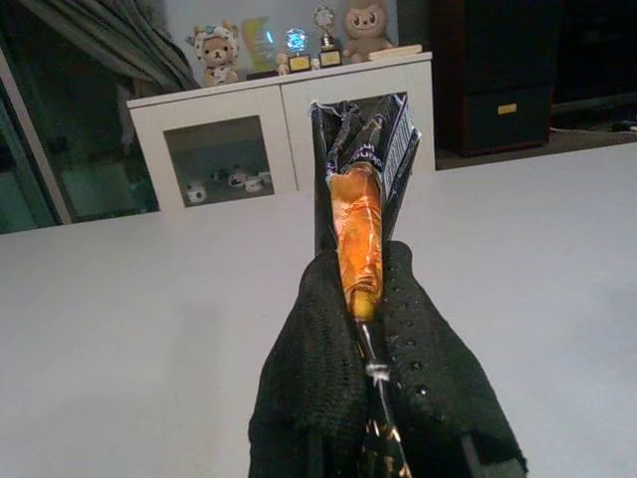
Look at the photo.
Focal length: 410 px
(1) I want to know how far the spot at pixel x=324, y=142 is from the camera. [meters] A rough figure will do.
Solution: 0.11 metres
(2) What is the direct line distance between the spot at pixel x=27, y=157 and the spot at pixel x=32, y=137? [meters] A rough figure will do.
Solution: 0.09 metres
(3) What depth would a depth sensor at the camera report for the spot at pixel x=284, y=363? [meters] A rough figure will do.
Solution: 0.07 metres
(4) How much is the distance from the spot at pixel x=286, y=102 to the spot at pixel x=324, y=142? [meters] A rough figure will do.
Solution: 0.89 metres
